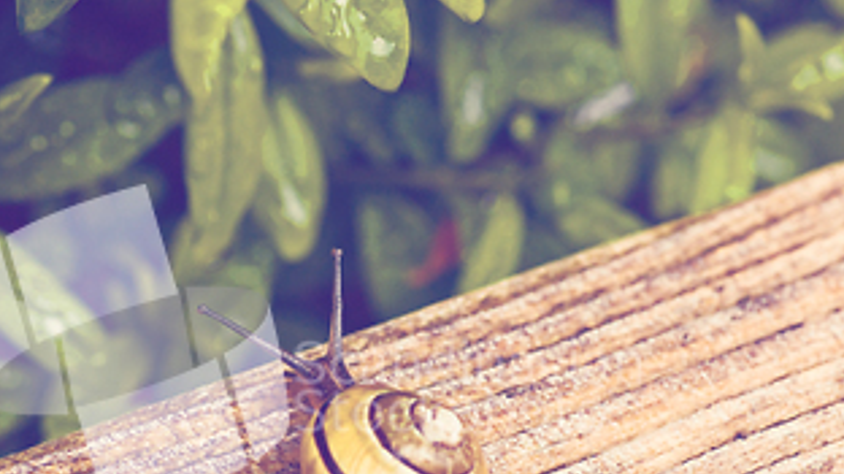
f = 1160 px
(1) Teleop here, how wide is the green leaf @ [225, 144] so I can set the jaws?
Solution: 0.9 centimetres
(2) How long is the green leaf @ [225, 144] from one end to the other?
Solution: 2.9 centimetres
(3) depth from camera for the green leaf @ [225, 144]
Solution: 13.5 centimetres
